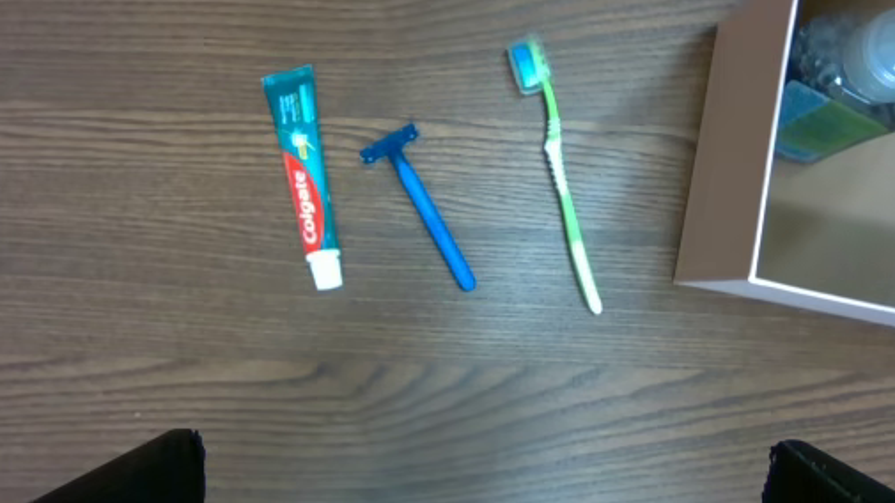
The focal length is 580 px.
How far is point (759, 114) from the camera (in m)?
0.30
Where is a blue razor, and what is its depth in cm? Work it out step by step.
Position in the image: (426, 211)
Edges: (385, 137), (461, 289)
Size in pixels = √((461 − 385)² + (289 − 137)²) = 170 px
Real size ≈ 10.9 cm
Depth = focal length × real size ÷ size in pixels = 580 × 10.9 ÷ 170 = 37.2 cm
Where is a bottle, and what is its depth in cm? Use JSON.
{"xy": [860, 61], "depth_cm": 26.2}
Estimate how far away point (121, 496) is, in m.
0.07
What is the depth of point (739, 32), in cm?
35.1
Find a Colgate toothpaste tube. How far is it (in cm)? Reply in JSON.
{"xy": [302, 176], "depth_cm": 36.0}
